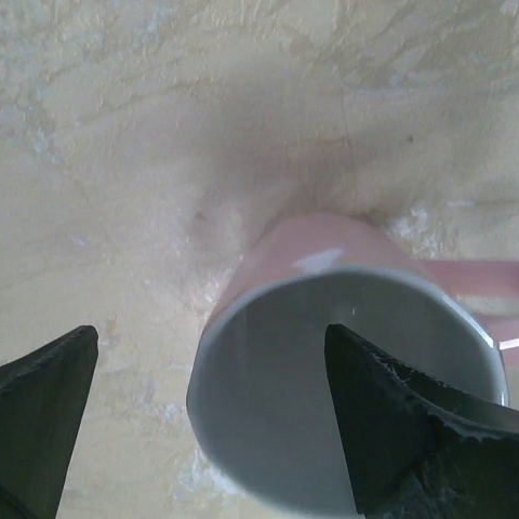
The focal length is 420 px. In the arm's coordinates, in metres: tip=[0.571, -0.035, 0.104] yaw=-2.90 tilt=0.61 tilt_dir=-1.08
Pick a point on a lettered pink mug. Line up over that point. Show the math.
Lettered pink mug: at (322, 269)
Going straight down, the gripper lands at: (210, 333)
Offset right in the picture ≈ 0.035 m
Offset up in the picture ≈ 0.034 m
Picture right, in the arm's axes = (cos(yaw), sin(yaw)) = (cos(-2.90), sin(-2.90)) = (-0.971, -0.239)
Picture up, in the arm's axes = (-sin(yaw), cos(yaw)) = (0.239, -0.971)
Move = offset right * picture right + offset up * picture up = 0.035 * (-0.971, -0.239) + 0.034 * (0.239, -0.971) = (-0.026, -0.041) m
Target = tip + move = (0.571, -0.035) + (-0.026, -0.041) = (0.545, -0.076) m
Distance to move = sqrt((-0.026)^2 + (-0.041)^2) = 0.049 m
Already lined up (within 0.02 m)? 0.049 >= 0.02, so no
